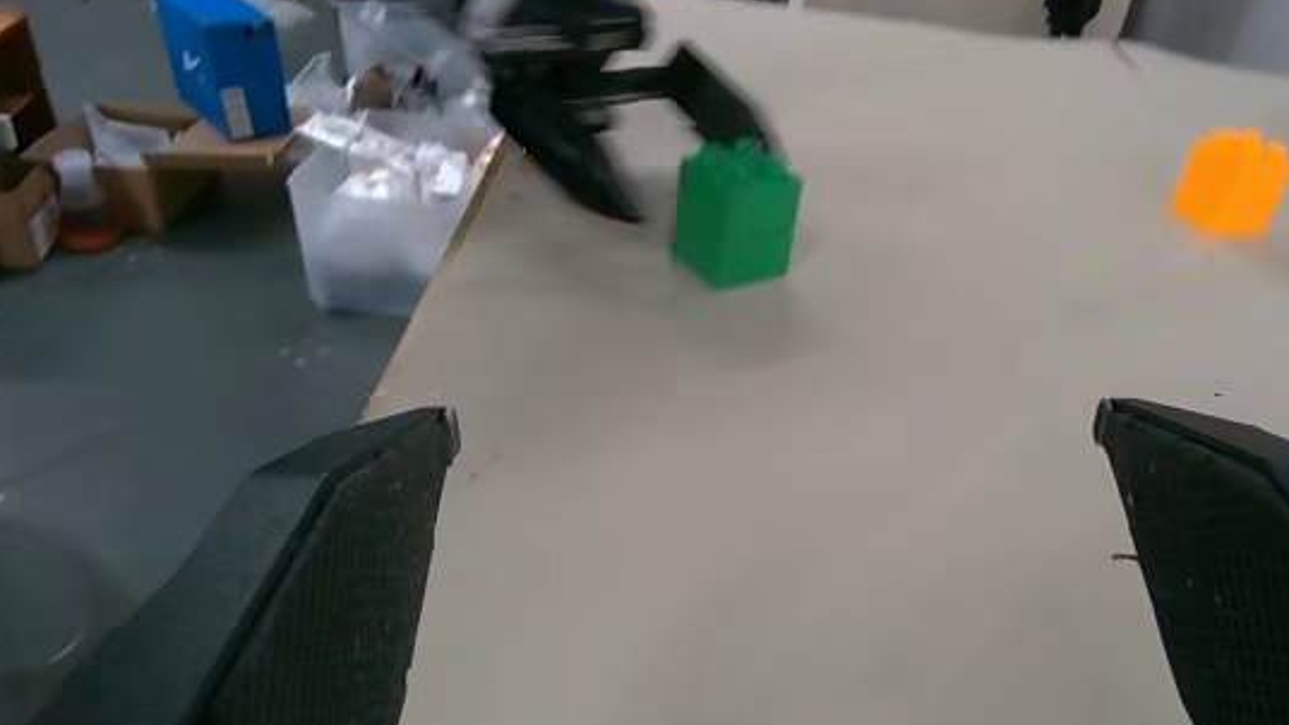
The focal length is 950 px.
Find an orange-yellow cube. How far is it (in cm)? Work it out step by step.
Location: (1237, 178)
Edge pixels: (1212, 233), (1257, 133)
Apparent size = √((1257 − 1212)² + (233 − 133)²) = 110 px
Actual size ≈ 5.0 cm
Distance from the camera = focal length × actual size / apparent size = 950 × 5.0 / 110 = 43.2 cm
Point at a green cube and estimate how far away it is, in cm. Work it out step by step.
Location: (740, 195)
Edge pixels: (730, 285), (744, 142)
Apparent size = √((744 − 730)² + (285 − 142)²) = 144 px
Actual size ≈ 5.1 cm
Distance from the camera = focal length × actual size / apparent size = 950 × 5.1 / 144 = 33.6 cm
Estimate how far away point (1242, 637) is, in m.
0.077
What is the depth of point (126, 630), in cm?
6.1
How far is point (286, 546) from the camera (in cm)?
6.8
